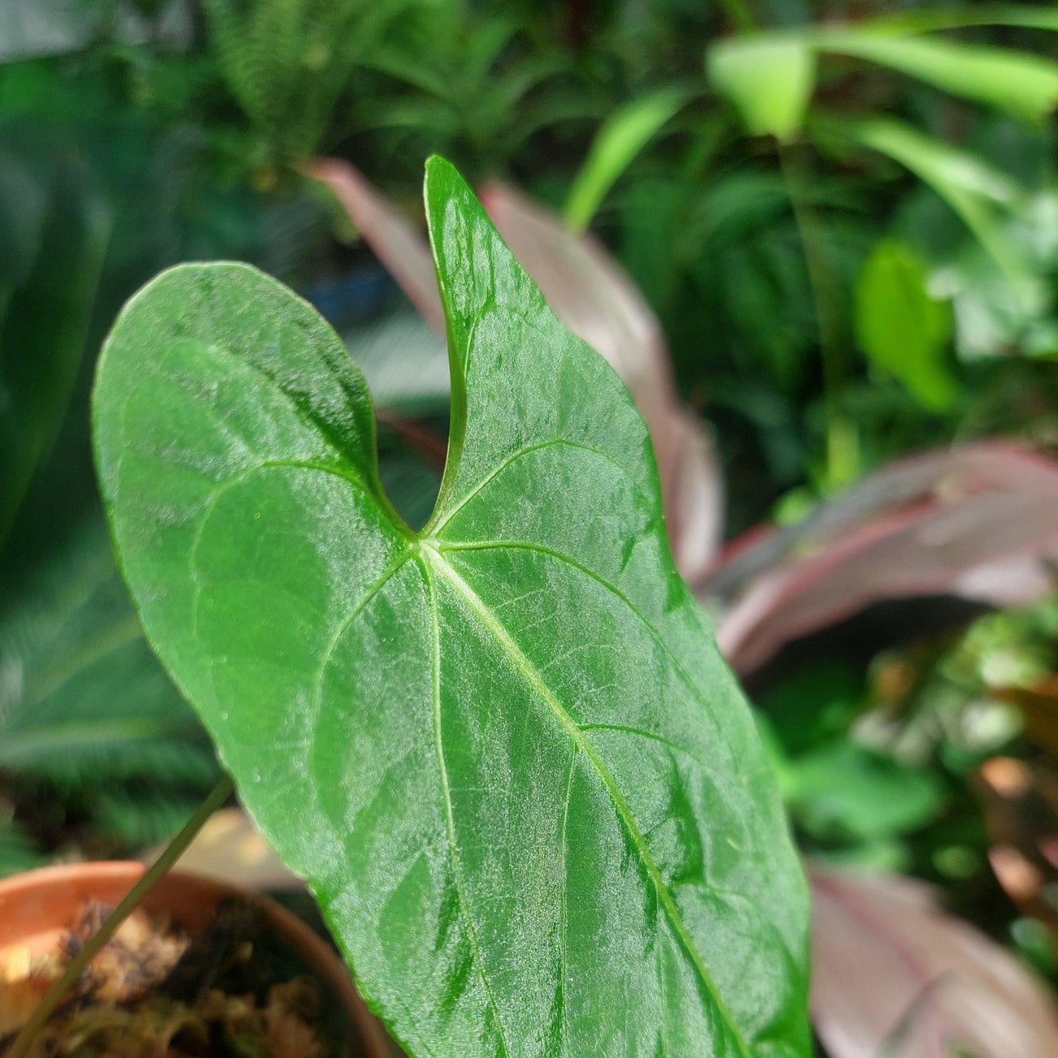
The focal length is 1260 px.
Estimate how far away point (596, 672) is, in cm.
21.3
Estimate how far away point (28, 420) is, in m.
0.40
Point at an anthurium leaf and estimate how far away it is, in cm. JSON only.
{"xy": [480, 731], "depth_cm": 19.5}
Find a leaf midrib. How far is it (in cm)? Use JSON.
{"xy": [617, 801], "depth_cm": 21.1}
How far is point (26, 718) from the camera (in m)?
0.40
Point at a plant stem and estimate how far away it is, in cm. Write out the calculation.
Position in the image: (823, 326)
Opposite edges: (792, 148), (845, 482)
Size in the image = sqrt((845 - 792)**2 + (482 - 148)**2) = 338 px
True size ~ 17.3 cm
Depth = focal length * true size / size in the image = 1260 * 17.3 / 338 = 64.5 cm
